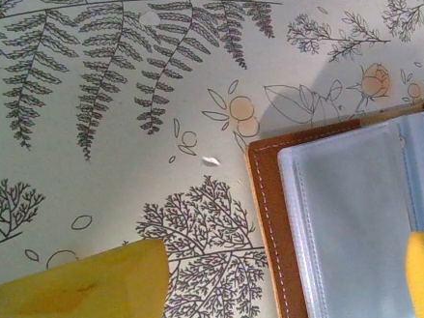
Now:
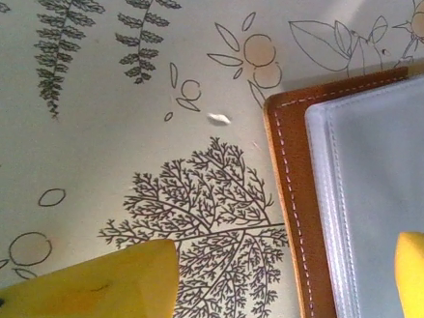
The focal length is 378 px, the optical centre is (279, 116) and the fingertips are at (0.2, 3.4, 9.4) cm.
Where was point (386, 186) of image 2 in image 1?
[346, 214]
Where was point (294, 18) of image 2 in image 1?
[267, 84]
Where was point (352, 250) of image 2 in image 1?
[319, 267]
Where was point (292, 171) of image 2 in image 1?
[268, 202]
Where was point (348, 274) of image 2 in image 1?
[317, 287]
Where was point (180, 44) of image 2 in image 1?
[181, 105]
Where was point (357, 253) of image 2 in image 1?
[325, 270]
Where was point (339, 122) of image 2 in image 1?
[304, 162]
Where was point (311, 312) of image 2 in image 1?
out of view
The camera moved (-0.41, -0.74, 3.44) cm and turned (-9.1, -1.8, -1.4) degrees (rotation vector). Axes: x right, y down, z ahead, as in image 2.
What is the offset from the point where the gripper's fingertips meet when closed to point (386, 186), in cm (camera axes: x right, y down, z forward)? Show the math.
Same point in image 1: (346, 214)
Lens distortion: small
Without the rotation = (346, 214) rotated by (9.1, 1.8, 1.4) degrees = (355, 154)
Shift in y = 154 - 186 = -32 px
Pixels from centre = 154 - 116 = 38 px
Depth = (focal length * move down - pixels from centre * move ahead) / shift = (378 * (-0.74) - 38 * 3.44) / (-32) = (-279.72 - 130.72) / (-32) = -410.44 / (-32) = 12.8 cm
Right of the camera = (x - centre x) * depth / focal length = (386 - 279) * 12.8 / 378 = 3.6 cm
Down from the camera = (y - centre y) * depth / focal length = (186 - 116) * 12.8 / 378 = 2.4 cm
From the fingertips = (right, down, depth) - fingertips = (3.6, 2.4, 12.8) - (0.2, 3.4, 9.4) = (3.4, -1.0, 3.4) cm
Would closing now pinch that exact spot? no
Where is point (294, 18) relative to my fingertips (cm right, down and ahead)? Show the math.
Same point in image 1: (267, 84)
Lens distortion: small
Without the rotation = (267, 84) rotated by (9.1, 1.8, 1.4) degrees = (280, 22)
Shift in x = 280 - 294 = -14 px
Pixels from centre = 280 - 279 = 1 px
Depth = (focal length * move right - pixels from centre * move ahead) / shift = (378 * (-0.41) - 1 * 3.44) / (-14) = (-154.98 - 3.44) / (-14) = -158.42 / (-14) = 11.3 cm
Right of the camera = (x - centre x) * depth / focal length = (294 - 279) * 11.3 / 378 = 0.4 cm
Down from the camera = (y - centre y) * depth / focal length = (18 - 116) * 11.3 / 378 = -2.9 cm
From the fingertips = (right, down, depth) - fingertips = (0.4, -2.9, 11.3) - (0.2, 3.4, 9.4) = (0.2, -6.3, 1.9) cm
Would closing now pinch that exact spot? no
